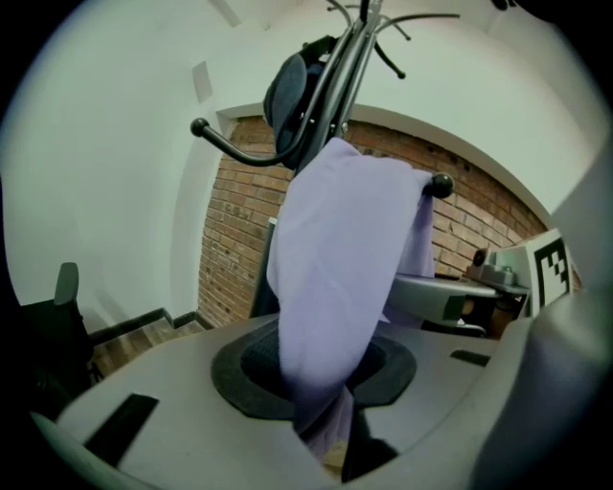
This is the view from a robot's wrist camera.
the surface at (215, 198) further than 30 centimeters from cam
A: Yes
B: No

A: Yes

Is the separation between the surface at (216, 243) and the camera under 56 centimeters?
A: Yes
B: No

B: No

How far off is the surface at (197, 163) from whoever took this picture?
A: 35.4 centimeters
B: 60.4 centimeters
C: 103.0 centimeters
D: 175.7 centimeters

B: 60.4 centimeters

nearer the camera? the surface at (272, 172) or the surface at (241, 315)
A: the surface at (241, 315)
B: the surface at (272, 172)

B: the surface at (272, 172)

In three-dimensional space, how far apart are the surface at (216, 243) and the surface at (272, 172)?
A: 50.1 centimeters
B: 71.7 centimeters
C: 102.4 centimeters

A: 50.1 centimeters

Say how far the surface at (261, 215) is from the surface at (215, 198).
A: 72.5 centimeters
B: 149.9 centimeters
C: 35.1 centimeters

C: 35.1 centimeters

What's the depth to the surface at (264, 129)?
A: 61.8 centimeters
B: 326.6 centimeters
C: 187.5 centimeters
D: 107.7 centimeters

A: 61.8 centimeters

